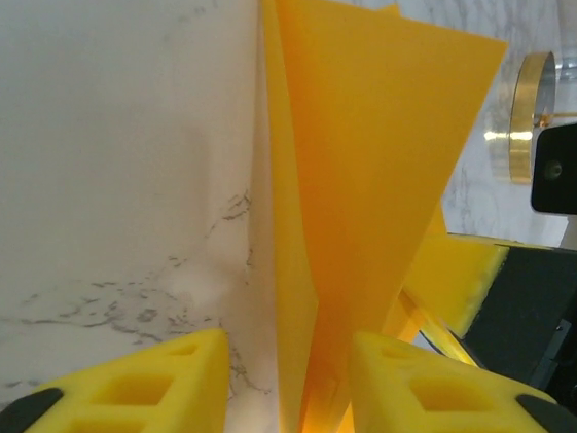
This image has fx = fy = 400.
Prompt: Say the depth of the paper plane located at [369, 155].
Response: 125 mm.

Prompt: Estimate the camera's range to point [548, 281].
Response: 136 mm.

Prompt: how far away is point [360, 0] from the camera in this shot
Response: 176 mm.

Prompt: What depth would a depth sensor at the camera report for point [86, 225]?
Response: 96 mm.

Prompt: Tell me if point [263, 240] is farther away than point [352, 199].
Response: Yes.

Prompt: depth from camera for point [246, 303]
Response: 143 mm.

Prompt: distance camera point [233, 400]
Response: 144 mm.

